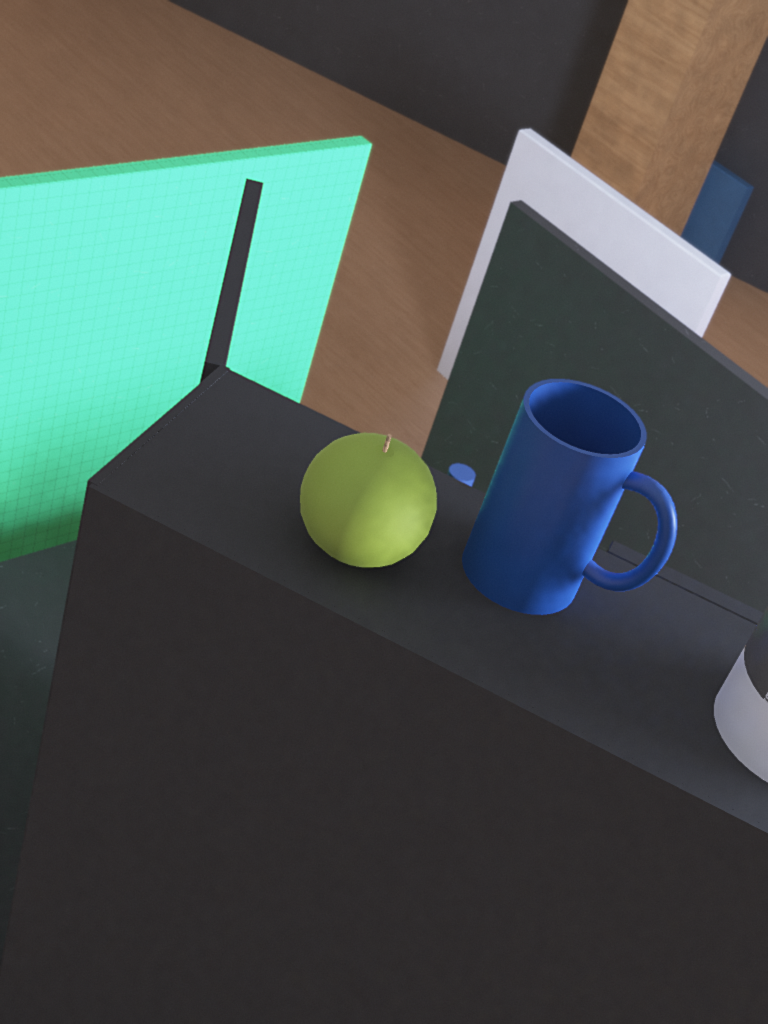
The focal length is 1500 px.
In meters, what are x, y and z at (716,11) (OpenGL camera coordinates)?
(0.896, 1.349, -4.053)

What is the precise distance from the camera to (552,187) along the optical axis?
3.446 metres

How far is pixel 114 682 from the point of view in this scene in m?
0.875

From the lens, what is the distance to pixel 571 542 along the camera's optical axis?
0.789m

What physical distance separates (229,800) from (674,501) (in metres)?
0.988

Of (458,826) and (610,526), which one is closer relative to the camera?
(458,826)

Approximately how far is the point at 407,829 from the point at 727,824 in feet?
0.603

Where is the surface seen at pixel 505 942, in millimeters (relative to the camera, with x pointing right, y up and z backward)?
(69, -244, -852)

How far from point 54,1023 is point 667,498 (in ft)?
2.036

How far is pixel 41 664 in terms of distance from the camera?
1.538m

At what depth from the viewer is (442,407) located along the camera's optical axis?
2.019 metres

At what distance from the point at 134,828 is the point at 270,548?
0.786 feet

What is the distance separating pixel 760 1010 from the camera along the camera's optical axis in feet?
2.622

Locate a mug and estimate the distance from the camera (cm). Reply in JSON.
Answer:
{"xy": [562, 500], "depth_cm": 77.0}

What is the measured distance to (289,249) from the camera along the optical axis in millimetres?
1819

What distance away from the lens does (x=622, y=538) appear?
1832 mm

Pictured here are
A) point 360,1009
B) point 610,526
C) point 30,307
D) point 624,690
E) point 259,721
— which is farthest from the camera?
point 610,526

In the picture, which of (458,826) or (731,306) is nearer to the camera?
(458,826)
